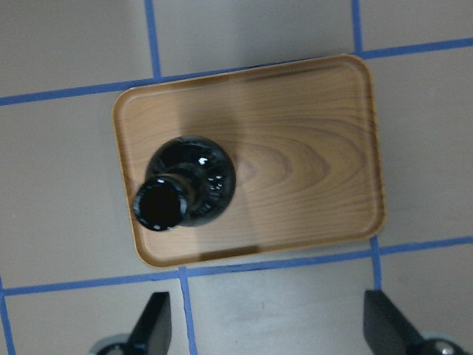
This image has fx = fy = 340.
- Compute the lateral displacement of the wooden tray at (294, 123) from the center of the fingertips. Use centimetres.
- From here, 5.5 cm to the right.
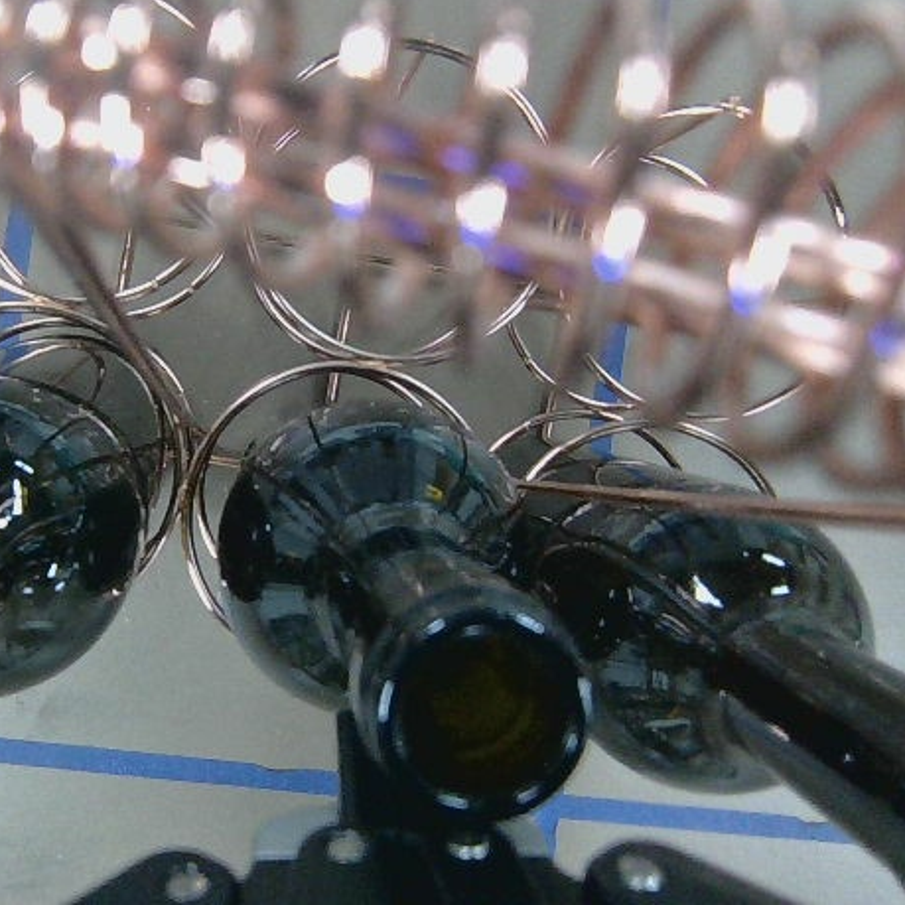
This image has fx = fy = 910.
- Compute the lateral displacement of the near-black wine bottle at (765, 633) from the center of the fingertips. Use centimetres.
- From here, 7.6 cm to the right.
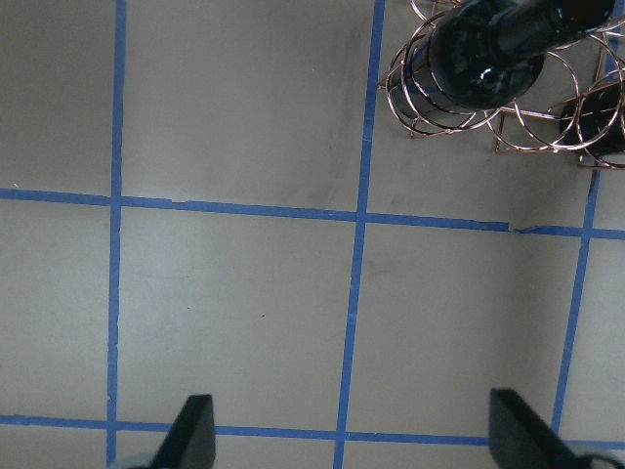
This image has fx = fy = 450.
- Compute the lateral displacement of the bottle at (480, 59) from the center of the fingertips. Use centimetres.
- From here, 8.3 cm to the right.
